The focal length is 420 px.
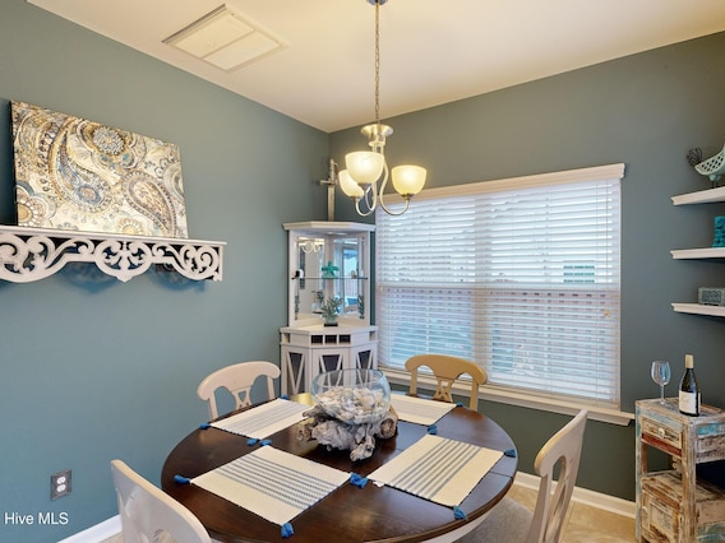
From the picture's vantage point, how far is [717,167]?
2063mm

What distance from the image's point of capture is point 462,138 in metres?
3.05

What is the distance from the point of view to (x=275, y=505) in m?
1.18

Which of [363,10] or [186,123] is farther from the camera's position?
[186,123]

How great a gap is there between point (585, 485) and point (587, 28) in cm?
264

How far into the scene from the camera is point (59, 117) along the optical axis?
206 centimetres

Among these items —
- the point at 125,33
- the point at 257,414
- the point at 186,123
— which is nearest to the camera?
the point at 257,414

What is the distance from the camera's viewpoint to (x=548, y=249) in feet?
8.91

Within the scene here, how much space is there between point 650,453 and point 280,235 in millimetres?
2802

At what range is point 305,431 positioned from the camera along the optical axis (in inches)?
61.3

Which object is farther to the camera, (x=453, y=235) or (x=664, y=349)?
(x=453, y=235)

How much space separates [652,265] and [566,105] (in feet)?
3.68

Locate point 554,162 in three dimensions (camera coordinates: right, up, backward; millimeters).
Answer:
(1238, 704, -2682)

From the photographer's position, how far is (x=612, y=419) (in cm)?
247

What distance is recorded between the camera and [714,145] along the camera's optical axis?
2205mm

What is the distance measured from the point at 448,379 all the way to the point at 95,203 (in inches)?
83.6

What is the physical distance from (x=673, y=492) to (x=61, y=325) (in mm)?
3109

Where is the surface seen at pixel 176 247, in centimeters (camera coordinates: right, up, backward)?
(-109, 14, -244)

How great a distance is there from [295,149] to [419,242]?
1.29 meters

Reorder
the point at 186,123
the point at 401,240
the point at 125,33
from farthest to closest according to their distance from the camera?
the point at 401,240 > the point at 186,123 > the point at 125,33

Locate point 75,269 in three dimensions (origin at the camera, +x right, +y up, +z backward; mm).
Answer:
(-1485, 10, -2154)

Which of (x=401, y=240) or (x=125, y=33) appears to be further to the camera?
(x=401, y=240)

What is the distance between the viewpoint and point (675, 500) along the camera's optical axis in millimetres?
1954
